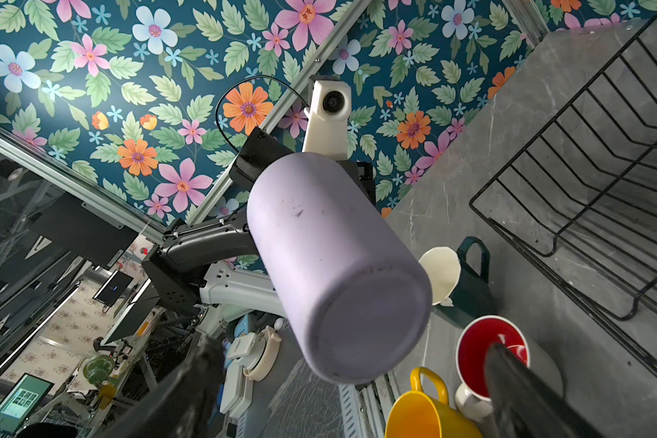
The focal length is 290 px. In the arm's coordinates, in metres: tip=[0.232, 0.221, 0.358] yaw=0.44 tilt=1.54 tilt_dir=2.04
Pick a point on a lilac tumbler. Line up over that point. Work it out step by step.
Lilac tumbler: pixel (351, 283)
Spot straight below the gripper: below the picture
Gap right in the picture ≈ 0.007 m
Gap up in the picture ≈ 0.023 m
Picture right, in the arm's axes = (cos(yaw), sin(yaw)) = (cos(0.44), sin(0.44)) = (0.905, 0.426)
Picture up, in the arm's axes = (-sin(yaw), cos(yaw)) = (-0.426, 0.905)
Move = gap right × picture right + gap up × picture up = 0.007 × (0.905, 0.426) + 0.023 × (-0.426, 0.905) = (-0.003, 0.024) m
New position = tip + move = (0.232, 0.221) + (-0.003, 0.024) = (0.229, 0.245) m
Distance to move = √((-0.003)² + 0.024²) = 0.024 m
Lined up before the move (within 0.02 m)? 0.024 ≥ 0.02, so no
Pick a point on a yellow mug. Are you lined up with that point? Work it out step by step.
Yellow mug: pixel (428, 431)
Spot straight below the gripper: below the picture
Gap right in the picture ≈ -0.158 m
Gap up in the picture ≈ 0.119 m
Picture right, in the arm's axes = (cos(yaw), sin(yaw)) = (cos(0.44), sin(0.44)) = (0.905, 0.426)
Picture up, in the arm's axes = (-sin(yaw), cos(yaw)) = (-0.426, 0.905)
Move = gap right × picture right + gap up × picture up = -0.158 × (0.905, 0.426) + 0.119 × (-0.426, 0.905) = (-0.194, 0.040) m
New position = tip + move = (0.232, 0.221) + (-0.194, 0.040) = (0.038, 0.261) m
Distance to move = √((-0.194)² + 0.040²) = 0.198 m
Lined up (within 0.02 m)? 0.198 ≥ 0.02, so no
